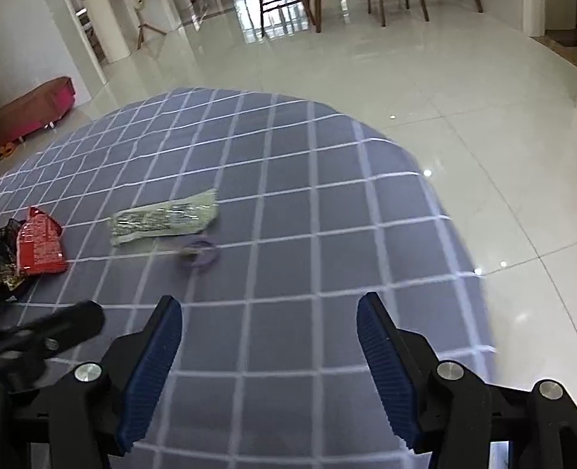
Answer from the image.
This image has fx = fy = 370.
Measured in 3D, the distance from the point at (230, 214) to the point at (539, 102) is 1.74 m.
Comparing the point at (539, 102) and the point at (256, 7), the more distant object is the point at (256, 7).
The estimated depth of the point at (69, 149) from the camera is 0.34 m.
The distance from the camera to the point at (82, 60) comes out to 2.40 m.
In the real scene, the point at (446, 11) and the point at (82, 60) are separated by 3.01 m, point to point.
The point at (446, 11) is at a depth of 2.31 m.
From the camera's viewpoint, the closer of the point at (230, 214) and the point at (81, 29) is the point at (230, 214).
